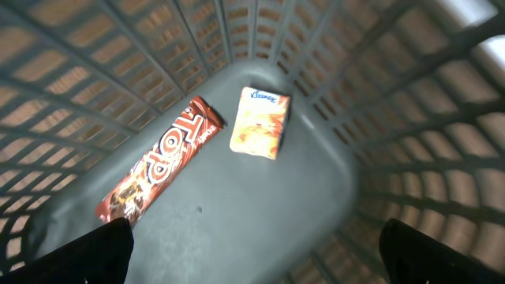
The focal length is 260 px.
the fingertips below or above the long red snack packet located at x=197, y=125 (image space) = Below.
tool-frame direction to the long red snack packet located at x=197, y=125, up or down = Down.
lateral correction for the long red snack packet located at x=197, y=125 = Left.
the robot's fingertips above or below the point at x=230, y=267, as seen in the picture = Above.
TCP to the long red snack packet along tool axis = 20.0 cm.
